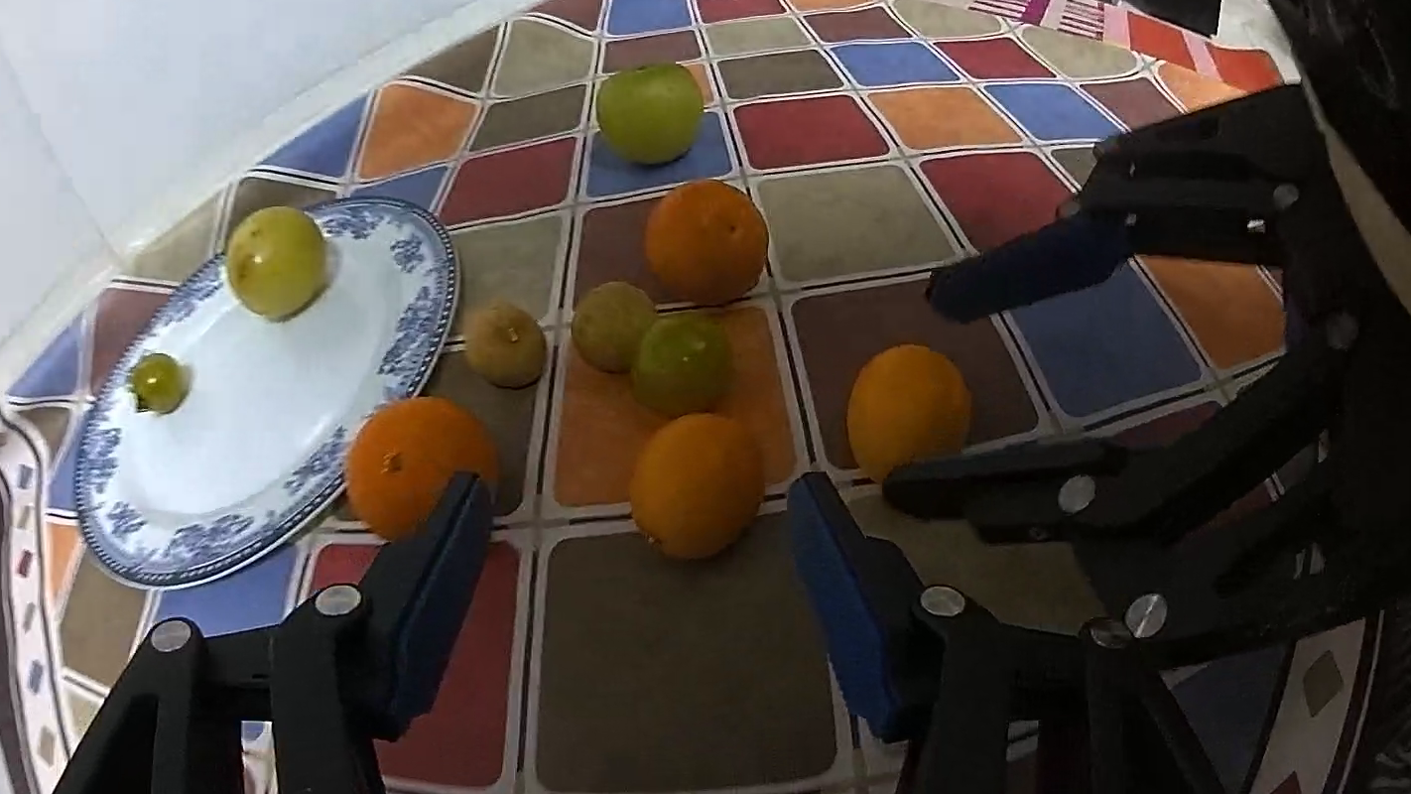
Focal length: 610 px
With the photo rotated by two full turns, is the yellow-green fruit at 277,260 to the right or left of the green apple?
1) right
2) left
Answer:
2) left
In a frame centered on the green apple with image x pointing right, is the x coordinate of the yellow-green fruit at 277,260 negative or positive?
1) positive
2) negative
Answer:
2) negative
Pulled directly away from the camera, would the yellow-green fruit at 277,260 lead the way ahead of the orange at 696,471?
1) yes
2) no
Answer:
1) yes
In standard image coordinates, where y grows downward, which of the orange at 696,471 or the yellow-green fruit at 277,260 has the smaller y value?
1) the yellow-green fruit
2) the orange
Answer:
1) the yellow-green fruit
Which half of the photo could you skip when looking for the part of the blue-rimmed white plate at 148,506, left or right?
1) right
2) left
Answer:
1) right
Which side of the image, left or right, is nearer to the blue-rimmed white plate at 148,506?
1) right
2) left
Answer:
2) left
